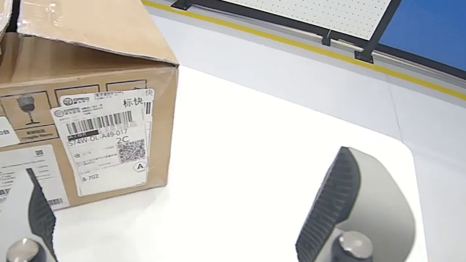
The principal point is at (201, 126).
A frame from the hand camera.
pos of the white shipping label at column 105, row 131 relative to cam, x right, y down, z forward, in cm
(-8.6, -0.6, 26.8)
